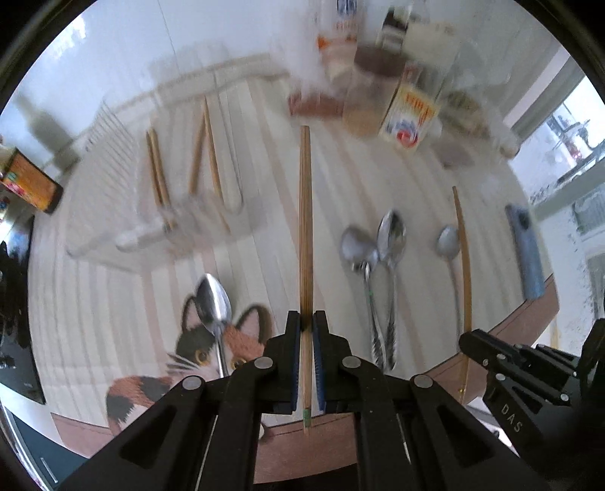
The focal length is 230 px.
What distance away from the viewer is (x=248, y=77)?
0.297 metres

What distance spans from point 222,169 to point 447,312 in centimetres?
32.6

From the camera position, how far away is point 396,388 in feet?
0.222

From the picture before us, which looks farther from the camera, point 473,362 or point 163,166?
point 163,166

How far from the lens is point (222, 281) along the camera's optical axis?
0.231 metres

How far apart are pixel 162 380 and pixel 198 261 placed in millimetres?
148

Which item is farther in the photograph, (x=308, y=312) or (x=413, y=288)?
(x=413, y=288)

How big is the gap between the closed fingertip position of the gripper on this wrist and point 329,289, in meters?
0.105

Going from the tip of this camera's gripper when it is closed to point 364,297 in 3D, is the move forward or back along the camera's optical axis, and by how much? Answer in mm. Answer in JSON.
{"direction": "forward", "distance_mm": 101}

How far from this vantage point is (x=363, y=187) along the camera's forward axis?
26.5 centimetres

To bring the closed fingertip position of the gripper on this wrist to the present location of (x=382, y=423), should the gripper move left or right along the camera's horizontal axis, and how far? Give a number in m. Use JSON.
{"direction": "right", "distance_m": 0.021}

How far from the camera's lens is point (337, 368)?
0.259 ft

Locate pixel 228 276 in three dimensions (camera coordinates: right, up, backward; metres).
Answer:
(-0.082, -0.022, -0.233)

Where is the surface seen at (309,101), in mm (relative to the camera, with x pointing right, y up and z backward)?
(4, 213, -270)

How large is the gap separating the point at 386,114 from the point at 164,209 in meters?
0.308

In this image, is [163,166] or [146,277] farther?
[163,166]

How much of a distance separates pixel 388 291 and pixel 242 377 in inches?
7.80

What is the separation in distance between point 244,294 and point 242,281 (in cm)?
1.4

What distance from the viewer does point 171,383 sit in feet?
0.647

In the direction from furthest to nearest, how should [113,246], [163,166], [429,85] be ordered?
[163,166] > [113,246] > [429,85]

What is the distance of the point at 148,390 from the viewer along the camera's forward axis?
19.1cm

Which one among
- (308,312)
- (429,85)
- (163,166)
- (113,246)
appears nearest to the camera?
(308,312)

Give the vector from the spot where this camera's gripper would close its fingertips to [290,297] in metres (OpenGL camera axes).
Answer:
(-0.015, -0.008, -0.099)

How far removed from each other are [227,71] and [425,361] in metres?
0.499

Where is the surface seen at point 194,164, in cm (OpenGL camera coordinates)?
(-15.1, 12.2, -26.8)

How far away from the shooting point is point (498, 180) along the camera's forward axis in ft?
0.939

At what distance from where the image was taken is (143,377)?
195 mm
